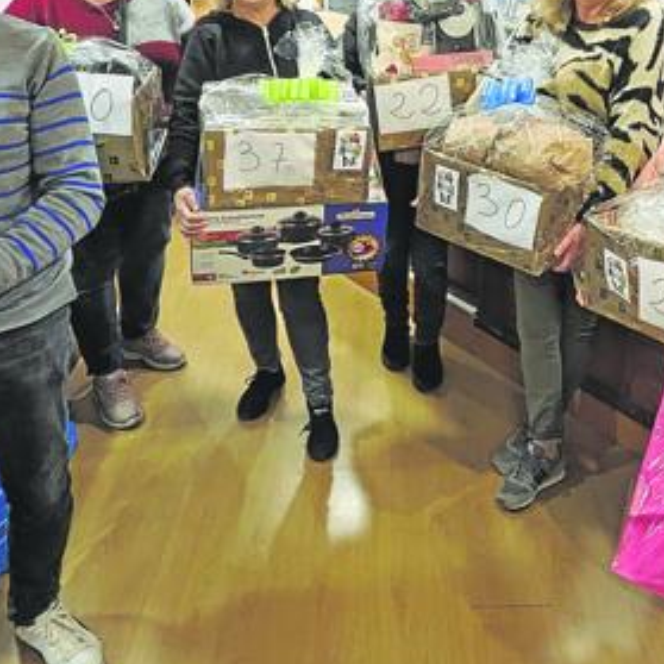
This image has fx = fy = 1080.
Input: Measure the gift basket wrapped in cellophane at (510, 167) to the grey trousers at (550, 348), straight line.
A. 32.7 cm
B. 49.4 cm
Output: B
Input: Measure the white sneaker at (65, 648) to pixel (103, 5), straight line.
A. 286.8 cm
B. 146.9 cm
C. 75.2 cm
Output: B
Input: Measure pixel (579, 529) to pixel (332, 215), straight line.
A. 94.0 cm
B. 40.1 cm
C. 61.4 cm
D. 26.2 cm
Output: A
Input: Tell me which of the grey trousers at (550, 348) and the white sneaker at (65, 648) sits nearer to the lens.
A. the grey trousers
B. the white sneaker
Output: B
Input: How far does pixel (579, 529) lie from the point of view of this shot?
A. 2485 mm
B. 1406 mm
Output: A
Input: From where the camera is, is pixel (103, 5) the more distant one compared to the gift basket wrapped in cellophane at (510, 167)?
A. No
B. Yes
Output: B
